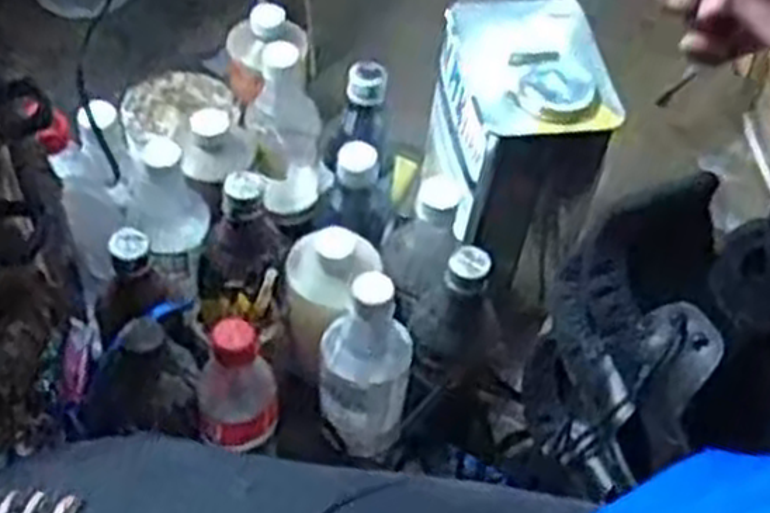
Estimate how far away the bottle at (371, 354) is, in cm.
79.1
